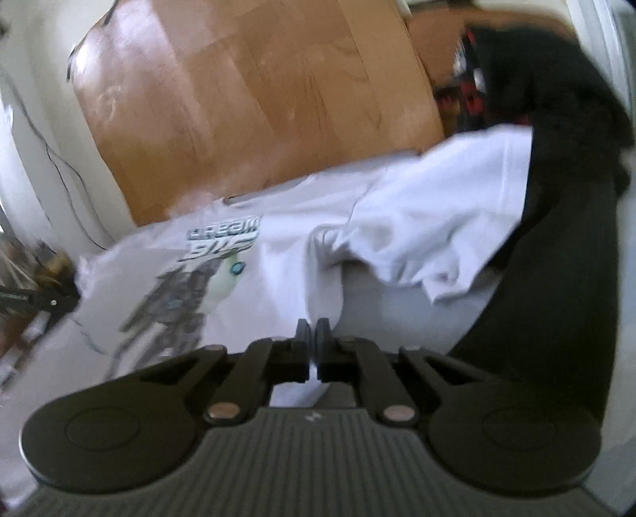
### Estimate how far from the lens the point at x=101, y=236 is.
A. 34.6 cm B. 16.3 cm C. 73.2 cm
C.

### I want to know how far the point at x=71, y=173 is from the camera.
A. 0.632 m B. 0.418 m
A.

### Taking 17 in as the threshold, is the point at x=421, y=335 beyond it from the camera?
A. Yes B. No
B.

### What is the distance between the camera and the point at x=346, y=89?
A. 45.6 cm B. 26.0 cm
A.

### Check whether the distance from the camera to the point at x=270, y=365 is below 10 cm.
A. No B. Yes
B.

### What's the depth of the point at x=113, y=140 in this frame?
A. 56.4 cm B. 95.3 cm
A.

